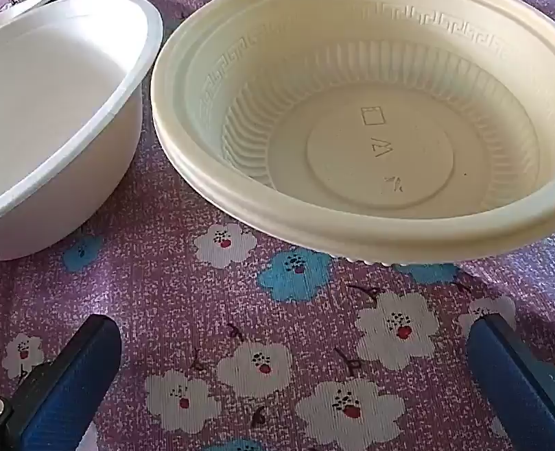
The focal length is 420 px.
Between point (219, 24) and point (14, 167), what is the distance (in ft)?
0.414

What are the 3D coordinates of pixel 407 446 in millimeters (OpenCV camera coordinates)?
(33, 59, 97)

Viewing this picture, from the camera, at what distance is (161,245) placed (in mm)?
146

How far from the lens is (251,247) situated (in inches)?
5.52

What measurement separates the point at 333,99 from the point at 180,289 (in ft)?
0.294

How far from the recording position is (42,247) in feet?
0.467

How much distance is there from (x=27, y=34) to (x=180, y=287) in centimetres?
15.5

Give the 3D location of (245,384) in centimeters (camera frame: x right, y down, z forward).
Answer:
(-0.9, 4.5, 11.4)

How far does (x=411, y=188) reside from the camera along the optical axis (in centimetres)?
13.3

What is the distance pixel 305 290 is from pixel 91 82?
141mm

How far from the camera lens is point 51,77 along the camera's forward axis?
180 millimetres

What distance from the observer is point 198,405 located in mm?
112

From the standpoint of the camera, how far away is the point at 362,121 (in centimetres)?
14.9

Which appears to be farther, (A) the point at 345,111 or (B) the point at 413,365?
(A) the point at 345,111

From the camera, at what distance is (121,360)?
12.3 cm

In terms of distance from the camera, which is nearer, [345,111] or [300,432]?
[300,432]

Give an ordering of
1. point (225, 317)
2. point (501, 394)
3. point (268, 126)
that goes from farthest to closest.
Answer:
point (268, 126)
point (225, 317)
point (501, 394)

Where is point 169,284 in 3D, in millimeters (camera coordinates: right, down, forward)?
(-36, 20, 137)

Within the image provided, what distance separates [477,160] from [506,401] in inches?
3.26

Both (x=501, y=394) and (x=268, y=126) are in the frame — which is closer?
(x=501, y=394)

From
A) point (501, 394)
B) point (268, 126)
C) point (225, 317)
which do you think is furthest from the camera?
point (268, 126)

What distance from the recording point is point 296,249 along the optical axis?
0.450 ft

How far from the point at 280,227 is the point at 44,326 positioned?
0.348 feet
